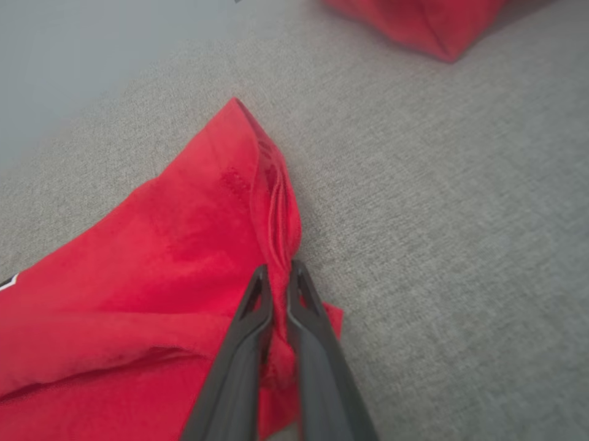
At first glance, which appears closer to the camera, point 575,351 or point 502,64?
point 575,351

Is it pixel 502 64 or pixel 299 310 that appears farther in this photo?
pixel 502 64

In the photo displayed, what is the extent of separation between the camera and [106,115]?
0.25 m

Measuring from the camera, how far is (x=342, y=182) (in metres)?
0.13

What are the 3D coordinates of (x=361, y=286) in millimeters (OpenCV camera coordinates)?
(24, 24, 107)

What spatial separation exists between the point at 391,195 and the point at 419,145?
0.084 ft

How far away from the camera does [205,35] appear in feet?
0.84

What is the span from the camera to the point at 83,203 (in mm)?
188

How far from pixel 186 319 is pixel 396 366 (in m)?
0.07

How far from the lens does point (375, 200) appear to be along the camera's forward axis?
122 mm

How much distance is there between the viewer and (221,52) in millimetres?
225

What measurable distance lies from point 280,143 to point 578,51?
0.425 ft

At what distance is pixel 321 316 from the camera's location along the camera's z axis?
0.08 meters

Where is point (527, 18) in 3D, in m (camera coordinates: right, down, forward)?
(0.108, -0.093, 0.148)

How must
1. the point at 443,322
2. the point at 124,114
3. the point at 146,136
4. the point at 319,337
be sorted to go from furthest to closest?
the point at 124,114
the point at 146,136
the point at 443,322
the point at 319,337

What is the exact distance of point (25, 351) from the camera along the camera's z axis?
0.345 feet

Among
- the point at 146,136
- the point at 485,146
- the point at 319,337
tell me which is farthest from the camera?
the point at 146,136

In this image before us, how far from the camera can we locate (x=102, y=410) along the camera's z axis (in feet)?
0.33

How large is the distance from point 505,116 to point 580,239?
0.06 metres

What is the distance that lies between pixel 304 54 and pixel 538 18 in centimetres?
11.3

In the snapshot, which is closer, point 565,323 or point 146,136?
point 565,323

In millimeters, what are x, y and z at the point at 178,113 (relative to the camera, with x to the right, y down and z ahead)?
(-76, -70, 199)

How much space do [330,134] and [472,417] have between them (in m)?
0.12
